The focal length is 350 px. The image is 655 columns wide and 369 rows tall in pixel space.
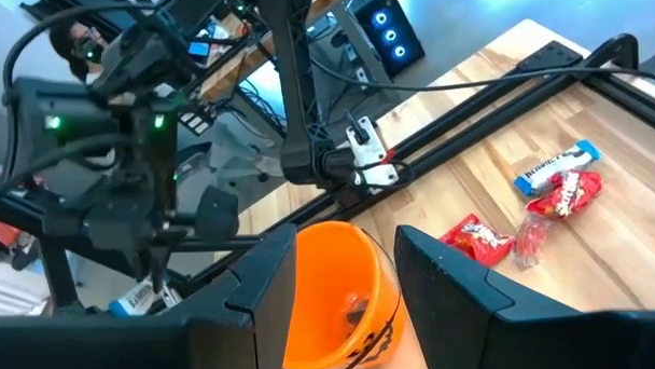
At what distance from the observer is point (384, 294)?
0.35 m

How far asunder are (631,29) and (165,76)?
188.7 centimetres

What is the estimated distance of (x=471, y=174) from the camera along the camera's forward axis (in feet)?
1.67

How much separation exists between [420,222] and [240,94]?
4.346ft

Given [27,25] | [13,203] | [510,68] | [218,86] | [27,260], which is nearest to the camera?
[13,203]

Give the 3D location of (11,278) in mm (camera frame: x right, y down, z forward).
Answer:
(-2970, 887, 3215)

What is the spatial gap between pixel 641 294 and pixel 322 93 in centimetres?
225.3

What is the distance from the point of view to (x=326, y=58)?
251.9 cm

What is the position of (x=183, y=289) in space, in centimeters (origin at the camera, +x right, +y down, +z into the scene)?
(-26.5, 19.3, 63.9)

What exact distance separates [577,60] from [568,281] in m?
0.31

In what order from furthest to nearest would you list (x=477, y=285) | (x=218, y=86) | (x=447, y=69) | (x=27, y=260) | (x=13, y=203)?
1. (x=27, y=260)
2. (x=447, y=69)
3. (x=218, y=86)
4. (x=13, y=203)
5. (x=477, y=285)

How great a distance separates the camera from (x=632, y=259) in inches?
13.65

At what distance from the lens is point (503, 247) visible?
41.4 cm

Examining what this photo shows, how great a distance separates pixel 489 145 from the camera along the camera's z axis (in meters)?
0.52

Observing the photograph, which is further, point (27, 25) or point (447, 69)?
point (27, 25)

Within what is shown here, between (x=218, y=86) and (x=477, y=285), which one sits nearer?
(x=477, y=285)

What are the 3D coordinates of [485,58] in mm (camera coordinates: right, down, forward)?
(277, -220, 616)

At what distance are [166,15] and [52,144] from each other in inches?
6.57

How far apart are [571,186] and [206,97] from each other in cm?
146.0

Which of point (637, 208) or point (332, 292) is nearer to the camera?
point (637, 208)

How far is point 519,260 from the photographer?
405 mm

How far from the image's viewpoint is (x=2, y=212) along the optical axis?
457 millimetres

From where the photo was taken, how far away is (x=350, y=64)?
2139 mm
